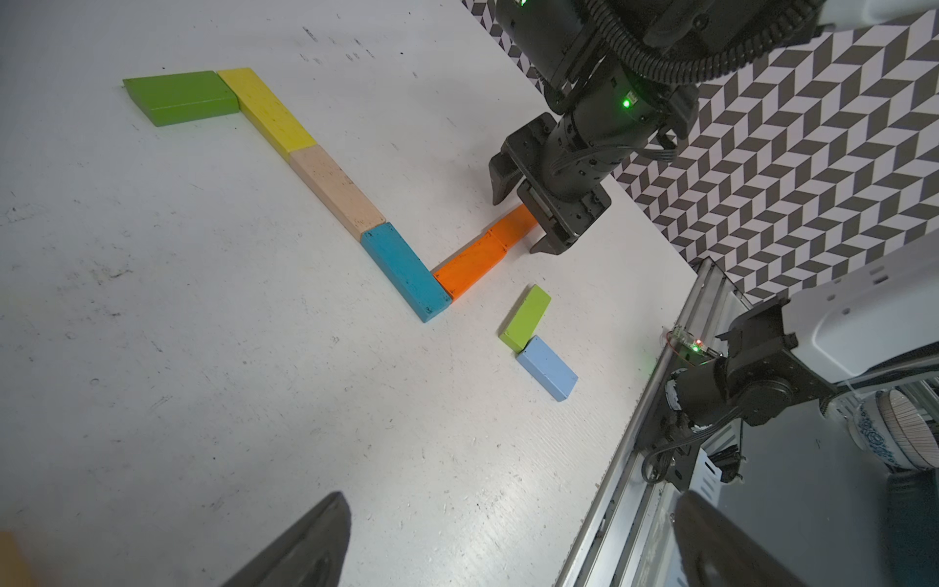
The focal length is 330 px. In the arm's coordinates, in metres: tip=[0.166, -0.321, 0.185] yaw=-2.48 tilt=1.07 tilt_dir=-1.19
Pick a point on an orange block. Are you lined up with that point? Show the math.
Orange block: pixel (484, 253)
Where the gripper would land if lowered straight down: (388, 512)
Gap right in the image ≈ 0.063 m
Gap up in the image ≈ 0.221 m
Image right, in the arm's axes = (cos(yaw), sin(yaw)) = (cos(-2.48), sin(-2.48)) = (-0.789, -0.614)
Image up, in the arm's axes = (-sin(yaw), cos(yaw)) = (0.614, -0.789)
Move = gap right * image right + gap up * image up = 0.063 * (-0.789, -0.614) + 0.221 * (0.614, -0.789) = (0.086, -0.213) m
New position = tip + move = (0.166, -0.321) + (0.086, -0.213) = (0.252, -0.534) m
Distance to move = sqrt(0.086^2 + (-0.213)^2) = 0.230 m
Lined up (within 0.02 m)? 0.230 >= 0.02, so no
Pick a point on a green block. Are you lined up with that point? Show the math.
Green block: pixel (174, 99)
Where the gripper would land if lowered straight down: (388, 512)
Gap right in the image ≈ -0.208 m
Gap up in the image ≈ 0.259 m
Image right, in the arm's axes = (cos(yaw), sin(yaw)) = (cos(-2.48), sin(-2.48)) = (-0.789, -0.614)
Image up, in the arm's axes = (-sin(yaw), cos(yaw)) = (0.614, -0.789)
Move = gap right * image right + gap up * image up = -0.208 * (-0.789, -0.614) + 0.259 * (0.614, -0.789) = (0.323, -0.077) m
New position = tip + move = (0.166, -0.321) + (0.323, -0.077) = (0.489, -0.398) m
Distance to move = sqrt(0.323^2 + (-0.077)^2) = 0.332 m
Lined up (within 0.02 m)? 0.332 >= 0.02, so no
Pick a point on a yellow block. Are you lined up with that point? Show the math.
Yellow block: pixel (269, 115)
Where the gripper would land if lowered straight down: (388, 512)
Gap right in the image ≈ -0.151 m
Gap up in the image ≈ 0.283 m
Image right, in the arm's axes = (cos(yaw), sin(yaw)) = (cos(-2.48), sin(-2.48)) = (-0.789, -0.614)
Image up, in the arm's axes = (-sin(yaw), cos(yaw)) = (0.614, -0.789)
Move = gap right * image right + gap up * image up = -0.151 * (-0.789, -0.614) + 0.283 * (0.614, -0.789) = (0.293, -0.131) m
New position = tip + move = (0.166, -0.321) + (0.293, -0.131) = (0.459, -0.452) m
Distance to move = sqrt(0.293^2 + (-0.131)^2) = 0.321 m
Lined up (within 0.02 m)? 0.321 >= 0.02, so no
